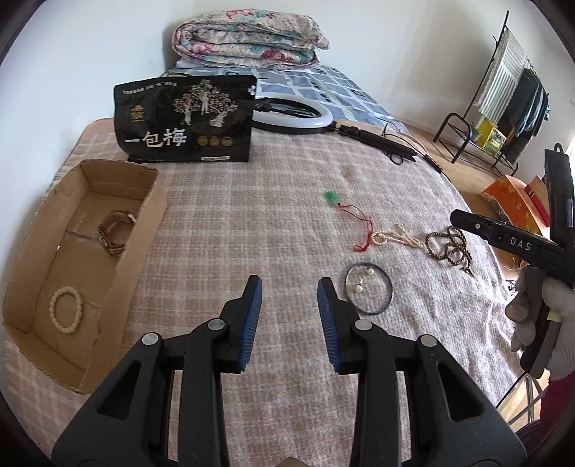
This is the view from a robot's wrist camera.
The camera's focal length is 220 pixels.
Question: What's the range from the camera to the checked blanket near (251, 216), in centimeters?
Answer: Looks like 29.1cm.

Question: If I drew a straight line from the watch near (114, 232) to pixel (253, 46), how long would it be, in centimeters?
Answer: Straight line: 103.3cm.

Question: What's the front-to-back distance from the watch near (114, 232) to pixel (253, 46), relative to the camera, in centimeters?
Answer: Looks like 56.6cm.

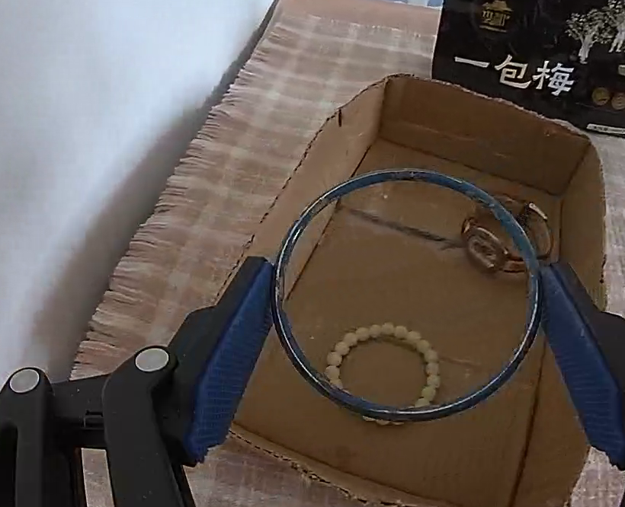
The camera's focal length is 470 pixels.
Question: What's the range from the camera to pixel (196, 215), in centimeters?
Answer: Looks like 32.1cm.

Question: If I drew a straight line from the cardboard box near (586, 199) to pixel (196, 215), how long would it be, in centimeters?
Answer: Straight line: 26.4cm.

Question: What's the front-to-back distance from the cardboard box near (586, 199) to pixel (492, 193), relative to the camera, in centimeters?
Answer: Looks like 5.9cm.

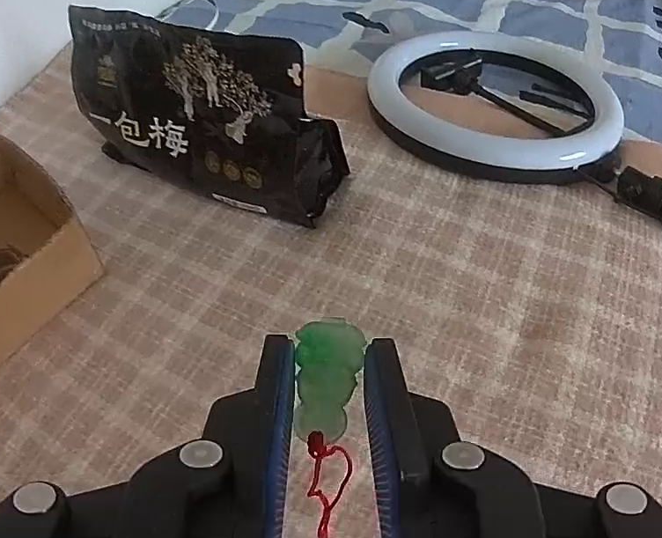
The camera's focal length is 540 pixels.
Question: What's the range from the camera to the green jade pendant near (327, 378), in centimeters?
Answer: Looks like 11.8cm.

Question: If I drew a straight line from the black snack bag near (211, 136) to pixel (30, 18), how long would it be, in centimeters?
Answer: Straight line: 37.2cm.

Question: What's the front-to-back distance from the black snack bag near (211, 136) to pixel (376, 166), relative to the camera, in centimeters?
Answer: Looks like 6.1cm.

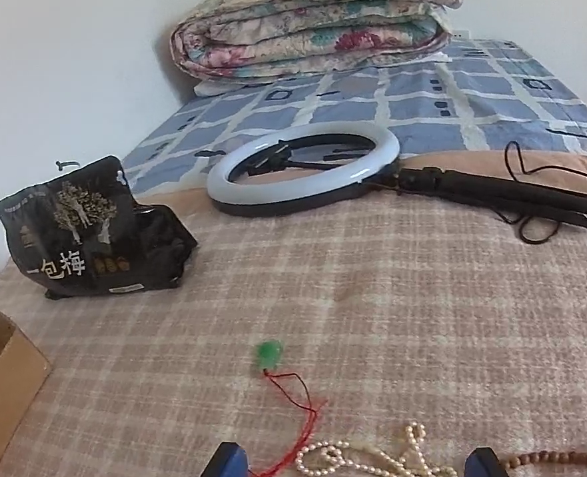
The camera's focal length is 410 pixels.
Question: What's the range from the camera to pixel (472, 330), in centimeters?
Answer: Looks like 26.8cm.

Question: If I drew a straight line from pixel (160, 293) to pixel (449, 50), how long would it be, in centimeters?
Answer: Straight line: 113.4cm.

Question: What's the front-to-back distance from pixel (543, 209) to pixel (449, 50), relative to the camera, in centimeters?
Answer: Looks like 76.8cm.

